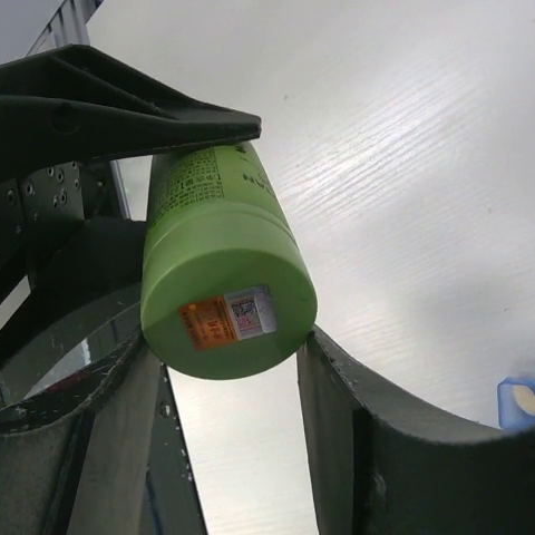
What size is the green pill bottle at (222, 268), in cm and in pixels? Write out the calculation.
Physical span ≈ 8.0 cm
Edge pixels: (204, 149), (239, 377)
Span in the image = √((239 - 204)² + (377 - 149)²) = 231 px
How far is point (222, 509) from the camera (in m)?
0.382
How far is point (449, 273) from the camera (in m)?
0.277
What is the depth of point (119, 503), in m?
0.088
